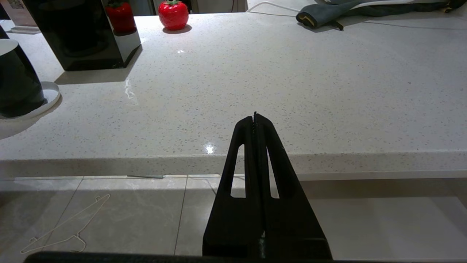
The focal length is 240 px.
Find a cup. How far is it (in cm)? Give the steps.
Pixel: (22, 95)
Opposite edges: (22, 50), (22, 114)
Span in the image = 114 − 50 = 64 px
Real span ≈ 9.5 cm
Distance = focal length × real span ÷ span in the image = 240 × 9.5 ÷ 64 = 35.6 cm
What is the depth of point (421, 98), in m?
0.349
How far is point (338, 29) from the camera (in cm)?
53.2
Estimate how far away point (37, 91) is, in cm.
37.2
